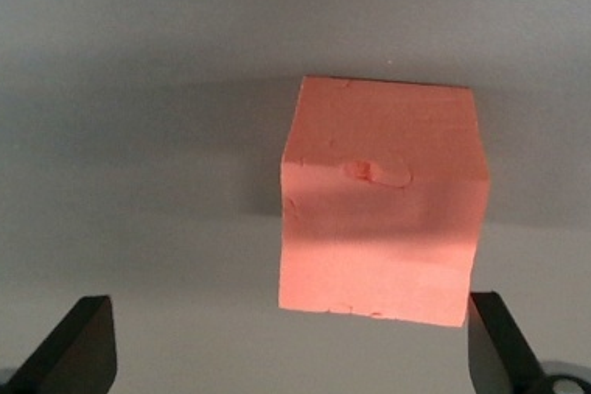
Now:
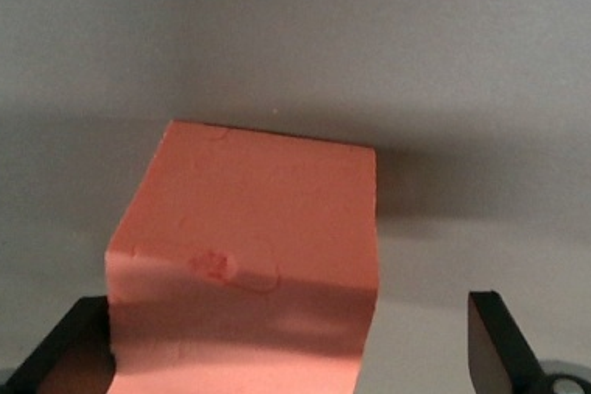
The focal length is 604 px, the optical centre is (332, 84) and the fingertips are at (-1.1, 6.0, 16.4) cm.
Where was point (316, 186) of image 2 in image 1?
[429, 115]
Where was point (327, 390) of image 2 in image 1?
[450, 268]
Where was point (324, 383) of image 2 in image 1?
[447, 263]
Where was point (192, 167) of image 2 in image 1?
[329, 106]
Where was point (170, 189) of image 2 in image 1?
[318, 121]
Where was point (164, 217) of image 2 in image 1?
[319, 139]
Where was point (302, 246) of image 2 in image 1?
[427, 154]
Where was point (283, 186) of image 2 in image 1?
[404, 116]
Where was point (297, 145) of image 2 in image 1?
[408, 89]
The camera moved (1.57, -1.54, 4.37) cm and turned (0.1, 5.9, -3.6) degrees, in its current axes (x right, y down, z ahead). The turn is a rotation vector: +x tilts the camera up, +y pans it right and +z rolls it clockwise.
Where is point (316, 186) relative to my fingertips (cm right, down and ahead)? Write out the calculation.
Same point in image 1: (429, 115)
Lens distortion: small
Corrected for the turn = (429, 115) rotated by (-0.1, -5.9, 3.6) degrees = (364, 120)
Parallax in y = 120 - 186 = -66 px
Pixels from centre = 120 - 84 = 36 px
Depth = (focal length · move down - pixels from centre · move ahead) / parallax = (604 · (-1.54) - 36 · 4.37) / (-66) = (-930.16 - 157.32) / (-66) = -1087.48 / (-66) = 16.5 cm
Right of the camera = (x - centre x) · depth / focal length = (316 - 332) · 16.5 / 604 = -0.4 cm
Down from the camera = (y - centre y) · depth / focal length = (186 - 84) · 16.5 / 604 = 2.8 cm
Offset = (right, down, depth) - fingertips = (-0.4, 2.8, 16.5) - (-1.1, 6.0, 16.4) = (0.7, -3.2, 0.1) cm
Would the fingertips close on that exact spot? no
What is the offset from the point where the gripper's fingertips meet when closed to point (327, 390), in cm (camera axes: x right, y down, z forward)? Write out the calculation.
Same point in image 1: (450, 268)
Lens distortion: small
Corrected for the turn = (450, 268) rotated by (-0.1, -5.9, 3.6) degrees = (375, 272)
Parallax in y = 272 - 390 = -118 px
Pixels from centre = 272 - 84 = 188 px
Depth = (focal length · move down - pixels from centre · move ahead) / parallax = (604 · (-1.54) - 188 · 4.37) / (-118) = (-930.16 - 821.56) / (-118) = -1751.72 / (-118) = 14.8 cm
Right of the camera = (x - centre x) · depth / focal length = (327 - 332) · 14.8 / 604 = -0.1 cm
Down from the camera = (y - centre y) · depth / focal length = (390 - 84) · 14.8 / 604 = 7.5 cm
Offset = (right, down, depth) - fingertips = (-0.1, 7.5, 14.8) - (-1.1, 6.0, 16.4) = (1.0, 1.5, -1.6) cm
Would the fingertips close on that exact spot? maybe
